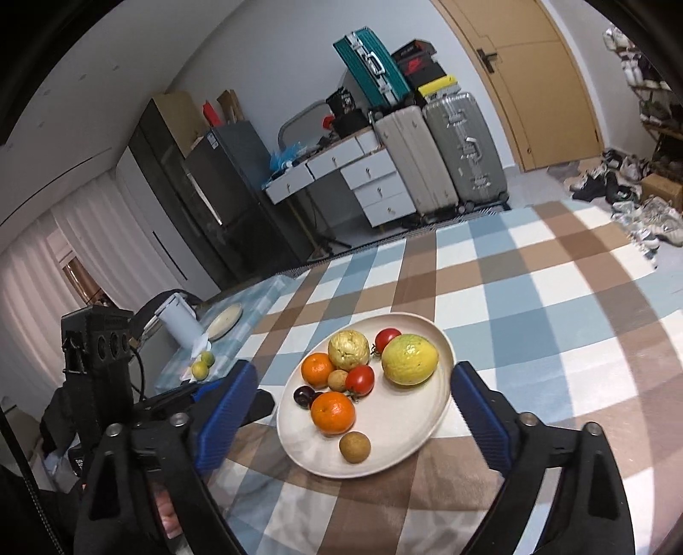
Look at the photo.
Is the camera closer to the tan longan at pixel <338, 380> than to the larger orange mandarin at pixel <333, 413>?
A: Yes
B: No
B: No
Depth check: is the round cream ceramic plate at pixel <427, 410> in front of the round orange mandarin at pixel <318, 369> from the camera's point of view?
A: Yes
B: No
A: Yes
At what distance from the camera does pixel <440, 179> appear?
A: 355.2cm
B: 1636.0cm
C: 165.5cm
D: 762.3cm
C: 165.5cm
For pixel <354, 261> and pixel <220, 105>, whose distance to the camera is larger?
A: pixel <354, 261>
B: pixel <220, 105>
B: pixel <220, 105>
